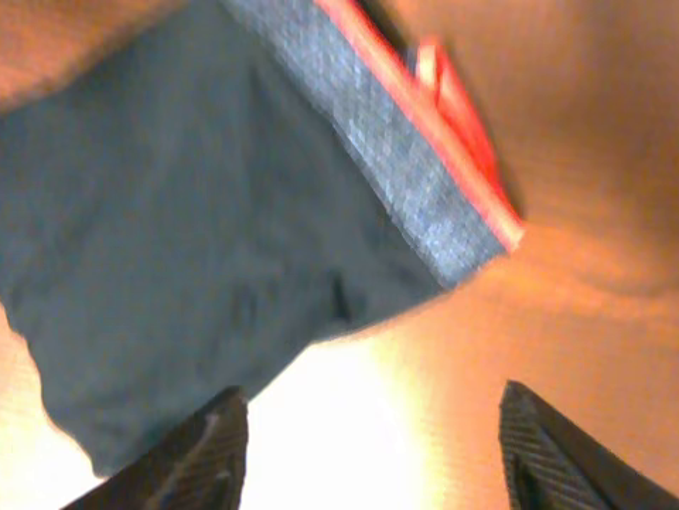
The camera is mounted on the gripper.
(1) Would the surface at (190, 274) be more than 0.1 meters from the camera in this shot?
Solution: Yes
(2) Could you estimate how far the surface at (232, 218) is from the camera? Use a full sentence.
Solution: In this image, the depth of the surface at (232, 218) is roughly 0.265 meters.
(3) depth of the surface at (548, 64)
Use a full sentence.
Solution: The surface at (548, 64) appears at a camera distance of 0.247 meters.
